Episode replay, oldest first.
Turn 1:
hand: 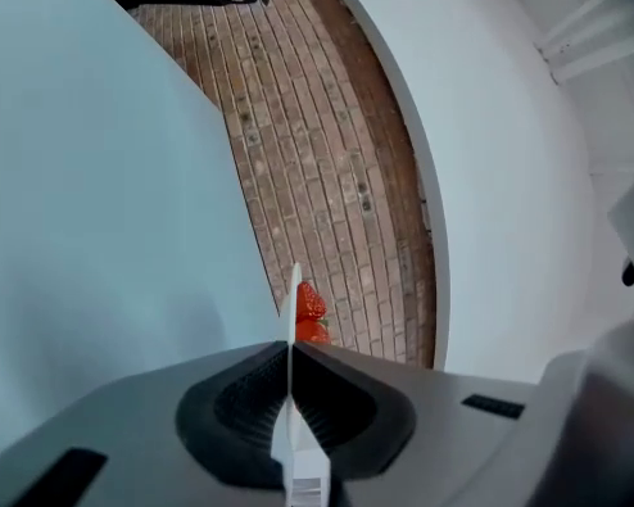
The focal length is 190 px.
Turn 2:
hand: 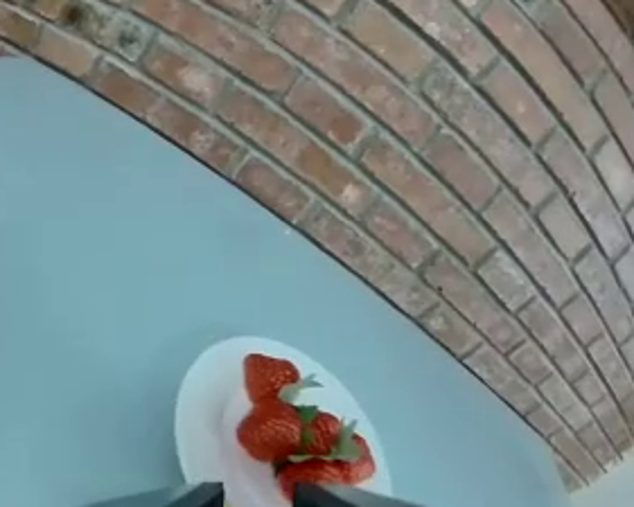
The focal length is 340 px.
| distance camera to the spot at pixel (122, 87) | 40.8 cm |
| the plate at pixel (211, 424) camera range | 14.1 cm |
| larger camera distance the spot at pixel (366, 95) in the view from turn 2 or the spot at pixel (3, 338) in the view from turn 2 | the spot at pixel (366, 95) in the view from turn 2 |
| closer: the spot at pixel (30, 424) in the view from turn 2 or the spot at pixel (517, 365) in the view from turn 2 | the spot at pixel (30, 424) in the view from turn 2 |
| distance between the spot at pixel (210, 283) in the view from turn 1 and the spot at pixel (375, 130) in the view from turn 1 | 76.2 cm |
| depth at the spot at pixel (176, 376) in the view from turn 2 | 16.7 cm |
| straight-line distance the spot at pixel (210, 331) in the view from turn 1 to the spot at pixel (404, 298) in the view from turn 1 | 75.6 cm |
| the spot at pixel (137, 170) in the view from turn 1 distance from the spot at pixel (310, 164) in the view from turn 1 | 57.2 cm |
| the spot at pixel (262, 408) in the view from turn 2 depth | 15.2 cm |
